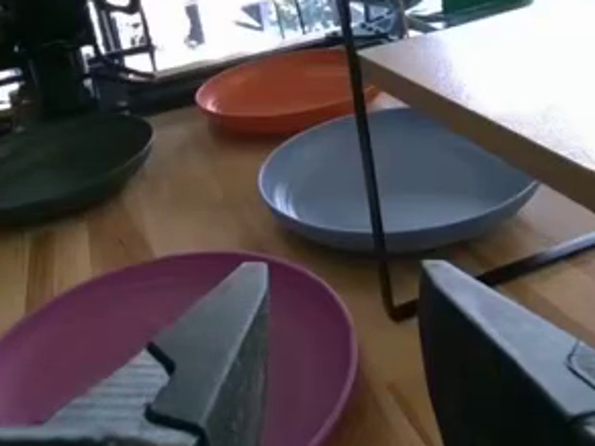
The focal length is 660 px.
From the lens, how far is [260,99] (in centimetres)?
70.4

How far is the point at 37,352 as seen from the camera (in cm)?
36.2

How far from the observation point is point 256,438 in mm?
90

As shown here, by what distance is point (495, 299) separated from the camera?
0.09m

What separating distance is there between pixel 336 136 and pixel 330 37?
333mm

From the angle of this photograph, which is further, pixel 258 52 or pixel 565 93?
pixel 258 52

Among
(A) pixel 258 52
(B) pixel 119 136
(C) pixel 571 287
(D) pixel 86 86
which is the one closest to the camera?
(C) pixel 571 287

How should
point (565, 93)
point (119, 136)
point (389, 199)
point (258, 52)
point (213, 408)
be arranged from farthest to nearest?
1. point (258, 52)
2. point (119, 136)
3. point (389, 199)
4. point (565, 93)
5. point (213, 408)

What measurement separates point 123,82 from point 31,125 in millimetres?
127

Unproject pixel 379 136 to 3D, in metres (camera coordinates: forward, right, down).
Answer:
(0.540, 0.067, -0.071)

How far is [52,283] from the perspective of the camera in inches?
17.78

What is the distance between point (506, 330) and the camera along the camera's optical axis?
0.08 meters

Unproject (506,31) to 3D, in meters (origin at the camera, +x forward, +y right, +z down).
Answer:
(0.294, 0.094, -0.086)

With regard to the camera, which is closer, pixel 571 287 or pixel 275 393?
pixel 275 393

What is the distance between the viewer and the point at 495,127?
212 millimetres

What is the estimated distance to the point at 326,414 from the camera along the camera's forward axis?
0.960ft

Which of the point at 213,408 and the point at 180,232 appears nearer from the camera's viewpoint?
the point at 213,408

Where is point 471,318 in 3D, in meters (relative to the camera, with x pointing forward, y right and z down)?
(0.083, 0.021, 0.012)

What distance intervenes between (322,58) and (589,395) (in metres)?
0.70

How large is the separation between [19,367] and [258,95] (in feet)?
1.40

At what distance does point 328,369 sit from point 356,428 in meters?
0.03

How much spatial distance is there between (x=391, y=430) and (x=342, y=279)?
120mm

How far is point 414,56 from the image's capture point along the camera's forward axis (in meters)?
0.29
